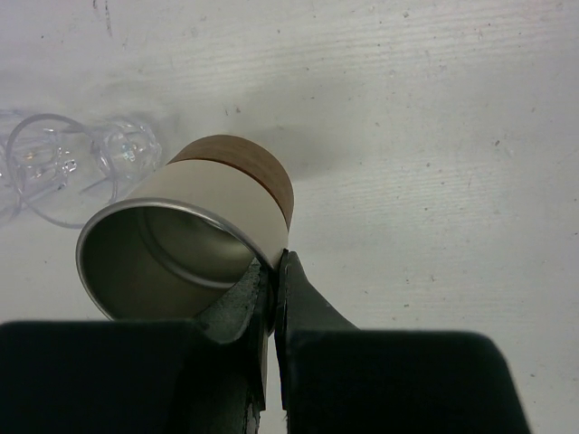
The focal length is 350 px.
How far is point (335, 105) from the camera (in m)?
0.23
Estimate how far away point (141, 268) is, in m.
0.16
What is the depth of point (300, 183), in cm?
24.9
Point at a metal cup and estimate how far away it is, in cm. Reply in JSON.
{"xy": [164, 250], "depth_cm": 16.5}
